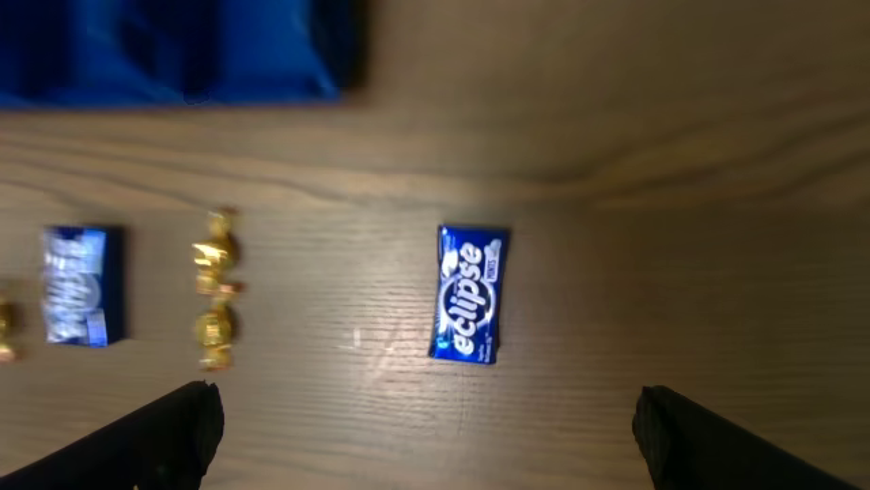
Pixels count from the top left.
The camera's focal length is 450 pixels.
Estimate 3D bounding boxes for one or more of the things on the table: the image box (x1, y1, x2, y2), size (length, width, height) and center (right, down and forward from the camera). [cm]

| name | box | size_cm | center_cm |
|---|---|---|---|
| blue eclipse mint packet | [42, 226, 125, 347] | [7.5, 4.0, 2.5] | [-22.5, 2.6, 28.6] |

